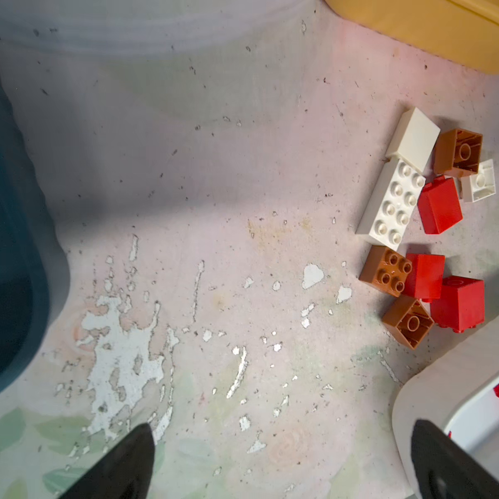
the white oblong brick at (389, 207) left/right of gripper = Right.
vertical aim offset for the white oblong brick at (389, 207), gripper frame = Up: 2.6 centimetres.
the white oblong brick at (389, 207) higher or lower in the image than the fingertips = Higher.
